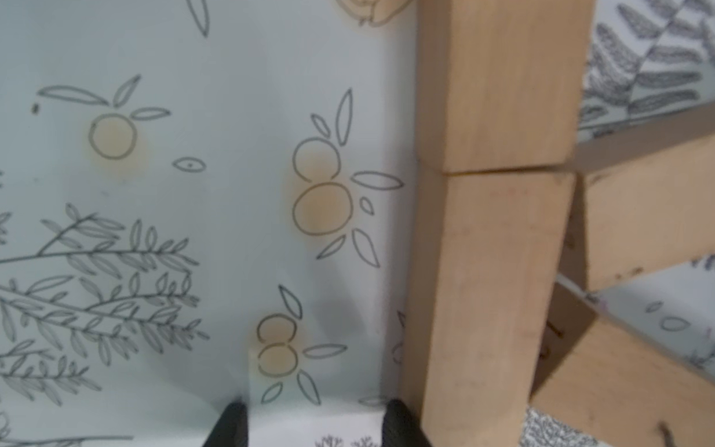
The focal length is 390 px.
Question: Work out how far point <708, 60> is from the camera's viewpoint. I need it in m.
Answer: From the lens, point <708, 60> is about 0.090 m away.

Question: Compute the depth of point <352, 260> in camera coordinates. I need it in m.
Answer: The photo places point <352, 260> at a depth of 0.088 m.

Question: How far is point <228, 157> from me, looking through this camera in m?
Answer: Point <228, 157> sits 0.074 m from the camera.

Question: the depth at point <630, 247> in m?
Answer: From the lens, point <630, 247> is about 0.084 m away.

Question: Is point <70, 142> in excess of 0.03 m from the lens?
Answer: Yep.

